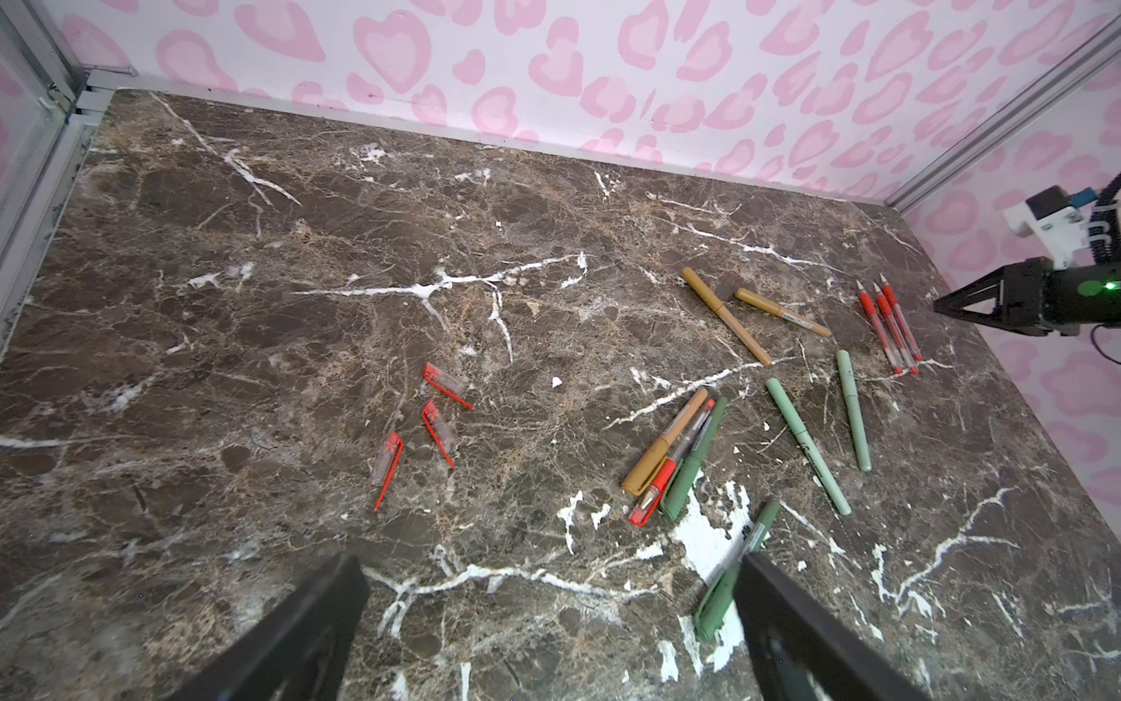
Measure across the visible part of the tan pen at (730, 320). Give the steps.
Actual size ≈ 14.1 cm
Edge pixels: (684, 269), (771, 365)
Apparent size = sqrt((771 - 684)^2 + (365 - 269)^2) = 130 px
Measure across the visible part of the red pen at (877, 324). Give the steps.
Actual size ≈ 13.6 cm
Edge pixels: (857, 281), (900, 374)
Apparent size = sqrt((900 - 857)^2 + (374 - 281)^2) = 102 px
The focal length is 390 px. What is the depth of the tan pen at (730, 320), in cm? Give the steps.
Distance from the camera = focal length * actual size / apparent size = 390 * 14.1 / 130 = 42.3 cm
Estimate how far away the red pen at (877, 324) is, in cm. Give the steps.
Distance from the camera = focal length * actual size / apparent size = 390 * 13.6 / 102 = 52.0 cm
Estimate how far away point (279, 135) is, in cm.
38.2
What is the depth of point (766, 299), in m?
0.48
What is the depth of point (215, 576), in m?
0.23
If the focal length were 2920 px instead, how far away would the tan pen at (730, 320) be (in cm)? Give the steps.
Distance from the camera = focal length * actual size / apparent size = 2920 * 14.1 / 130 = 316.7 cm
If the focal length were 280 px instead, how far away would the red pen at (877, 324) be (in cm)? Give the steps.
Distance from the camera = focal length * actual size / apparent size = 280 * 13.6 / 102 = 37.3 cm
